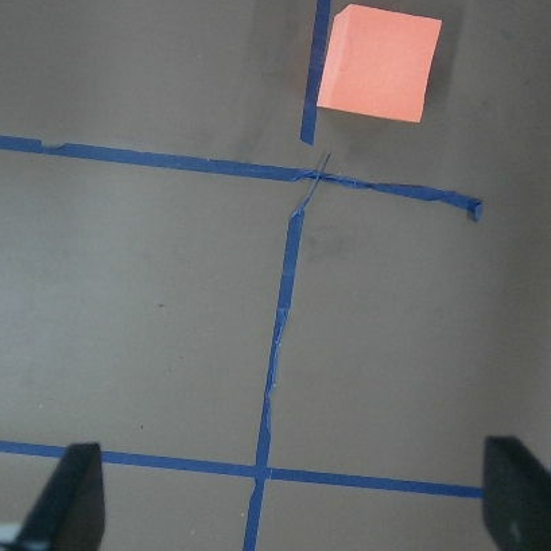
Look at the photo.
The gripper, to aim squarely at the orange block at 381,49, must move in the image up.
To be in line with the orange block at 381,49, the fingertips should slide three inches to the right.
